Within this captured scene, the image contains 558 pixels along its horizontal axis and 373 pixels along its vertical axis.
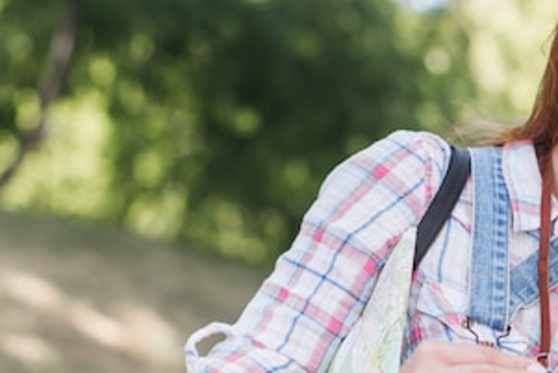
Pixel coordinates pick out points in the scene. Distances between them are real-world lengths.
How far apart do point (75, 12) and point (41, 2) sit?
38 cm

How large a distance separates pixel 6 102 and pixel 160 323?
398 inches

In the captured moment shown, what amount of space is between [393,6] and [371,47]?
30.3 inches

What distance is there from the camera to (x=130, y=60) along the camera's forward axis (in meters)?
17.2

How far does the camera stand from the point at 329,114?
16.4 meters

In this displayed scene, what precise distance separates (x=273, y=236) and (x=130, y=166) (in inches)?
111

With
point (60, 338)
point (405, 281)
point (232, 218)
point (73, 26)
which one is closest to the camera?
point (405, 281)

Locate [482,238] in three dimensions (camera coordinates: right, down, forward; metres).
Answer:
(0.23, 0.06, 1.81)

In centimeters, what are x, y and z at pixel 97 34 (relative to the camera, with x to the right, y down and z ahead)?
(-181, -152, 1619)

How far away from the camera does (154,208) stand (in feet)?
67.9

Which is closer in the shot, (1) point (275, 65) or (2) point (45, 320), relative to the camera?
(2) point (45, 320)

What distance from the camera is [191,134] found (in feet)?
61.2

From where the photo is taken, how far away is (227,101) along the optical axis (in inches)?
680

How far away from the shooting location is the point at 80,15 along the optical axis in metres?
16.0

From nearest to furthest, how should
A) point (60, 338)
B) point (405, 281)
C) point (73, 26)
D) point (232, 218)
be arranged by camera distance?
point (405, 281), point (60, 338), point (73, 26), point (232, 218)

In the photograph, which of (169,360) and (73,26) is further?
(73,26)

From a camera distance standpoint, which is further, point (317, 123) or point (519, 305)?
point (317, 123)

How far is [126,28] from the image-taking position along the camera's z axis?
16039 mm

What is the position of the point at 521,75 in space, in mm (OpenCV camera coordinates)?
(3840, -1764, 25145)

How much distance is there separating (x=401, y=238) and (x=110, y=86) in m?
17.4

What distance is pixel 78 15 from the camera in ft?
52.4

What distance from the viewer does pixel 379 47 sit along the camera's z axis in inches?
633

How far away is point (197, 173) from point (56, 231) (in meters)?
5.99
